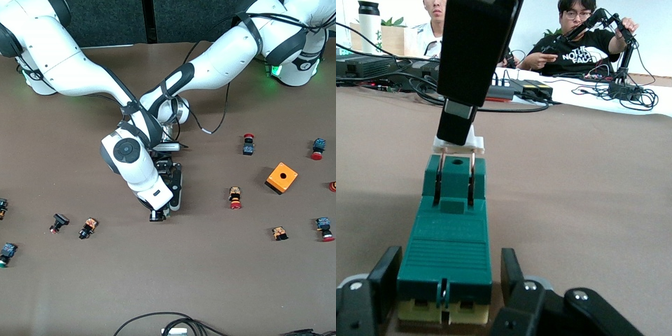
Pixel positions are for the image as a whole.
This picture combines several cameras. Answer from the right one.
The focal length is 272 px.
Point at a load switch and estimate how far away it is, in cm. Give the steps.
Position in the image: (447, 238)
Edges: (409, 239), (488, 239)
Apparent span = 488 - 409 = 79 px
True span ~ 4.2 cm
Depth = focal length * true span / apparent span = 272 * 4.2 / 79 = 14.5 cm
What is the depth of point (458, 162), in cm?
19.4
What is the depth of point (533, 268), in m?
0.169
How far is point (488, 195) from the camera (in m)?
0.244
